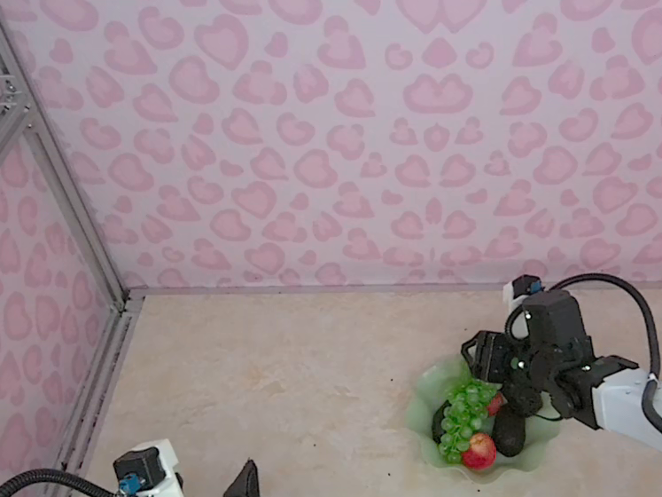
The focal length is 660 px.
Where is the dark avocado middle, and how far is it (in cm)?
(509, 432), 96.8 cm
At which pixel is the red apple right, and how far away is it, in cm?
(481, 453), 96.1 cm
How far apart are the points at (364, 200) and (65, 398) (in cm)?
60.3
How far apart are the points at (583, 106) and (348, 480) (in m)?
0.66
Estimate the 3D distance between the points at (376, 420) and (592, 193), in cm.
52.6
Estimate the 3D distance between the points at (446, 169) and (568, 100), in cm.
21.4
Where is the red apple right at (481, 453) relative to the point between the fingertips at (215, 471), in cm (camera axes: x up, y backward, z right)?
-2.3, -26.5, 31.2
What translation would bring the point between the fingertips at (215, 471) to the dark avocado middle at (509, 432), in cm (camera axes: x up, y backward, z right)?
0.6, -27.2, 35.3
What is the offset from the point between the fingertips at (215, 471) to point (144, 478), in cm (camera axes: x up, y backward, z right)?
2.0, 13.9, -2.1
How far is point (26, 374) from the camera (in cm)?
100.2
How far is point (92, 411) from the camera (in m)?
1.09
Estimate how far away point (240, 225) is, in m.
1.16
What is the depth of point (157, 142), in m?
1.04
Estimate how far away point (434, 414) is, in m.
1.01
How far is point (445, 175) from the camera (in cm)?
108.7
